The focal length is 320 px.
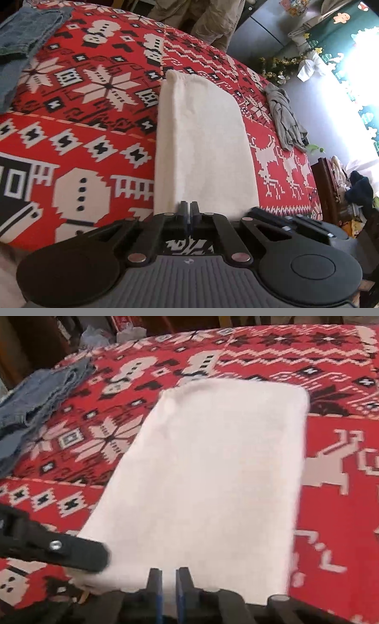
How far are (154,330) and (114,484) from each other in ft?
6.015

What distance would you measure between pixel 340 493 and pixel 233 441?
0.092m

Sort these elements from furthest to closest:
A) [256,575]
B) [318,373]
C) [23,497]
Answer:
1. [318,373]
2. [23,497]
3. [256,575]

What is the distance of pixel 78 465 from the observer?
342mm

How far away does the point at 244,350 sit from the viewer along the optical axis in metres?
0.465

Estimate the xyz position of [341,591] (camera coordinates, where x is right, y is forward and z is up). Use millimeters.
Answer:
(96, 169, -72)

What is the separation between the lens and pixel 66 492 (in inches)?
12.29

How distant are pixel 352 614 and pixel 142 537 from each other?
139 millimetres

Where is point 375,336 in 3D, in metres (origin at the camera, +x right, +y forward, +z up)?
(0.305, 0.419, 0.223)

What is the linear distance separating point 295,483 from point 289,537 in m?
0.041

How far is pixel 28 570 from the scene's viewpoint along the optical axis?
246mm

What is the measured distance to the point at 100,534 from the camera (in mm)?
203

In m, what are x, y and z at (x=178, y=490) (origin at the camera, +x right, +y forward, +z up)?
(-0.008, 0.213, -0.014)

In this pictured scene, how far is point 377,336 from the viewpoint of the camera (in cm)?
41.9

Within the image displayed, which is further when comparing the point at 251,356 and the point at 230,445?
the point at 251,356

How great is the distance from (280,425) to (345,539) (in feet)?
0.323

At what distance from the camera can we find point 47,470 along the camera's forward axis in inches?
13.86

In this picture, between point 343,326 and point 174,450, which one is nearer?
point 174,450

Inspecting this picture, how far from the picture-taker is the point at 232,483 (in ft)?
0.673

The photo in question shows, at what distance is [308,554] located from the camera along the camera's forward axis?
0.195m

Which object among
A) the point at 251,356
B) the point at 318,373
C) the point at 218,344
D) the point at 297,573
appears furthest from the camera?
the point at 218,344

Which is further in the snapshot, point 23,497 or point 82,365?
point 82,365

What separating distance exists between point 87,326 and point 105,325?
0.435 feet
